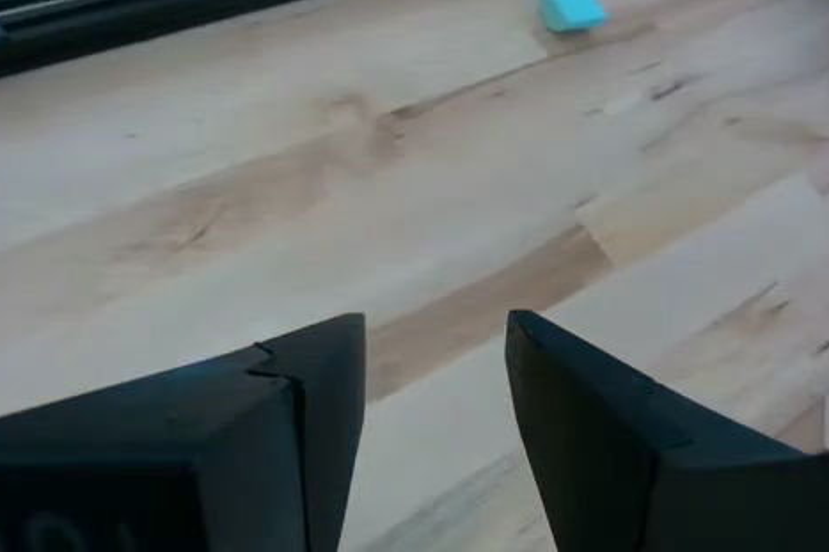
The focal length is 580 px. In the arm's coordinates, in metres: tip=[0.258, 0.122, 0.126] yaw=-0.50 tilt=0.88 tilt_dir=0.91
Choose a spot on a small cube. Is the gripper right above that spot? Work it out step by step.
Small cube: at (572, 9)
Spot straight below the gripper: (346, 454)
Offset right in the image: about 0.128 m
Offset up in the image: about 0.253 m
Image right, in the arm's axes = (cos(yaw), sin(yaw)) = (cos(-0.50), sin(-0.50)) = (0.878, -0.479)
Image up, in the arm's axes = (-sin(yaw), cos(yaw)) = (0.479, 0.878)
Move = offset right * image right + offset up * image up = 0.128 * (0.878, -0.479) + 0.253 * (0.479, 0.878) = (0.234, 0.161) m
Goal = tip + move = (0.258, 0.122) + (0.234, 0.161) = (0.492, 0.283) m
Distance to move = sqrt(0.234^2 + 0.161^2) = 0.284 m
Lined up (within 0.02 m)? 0.284 >= 0.02, so no
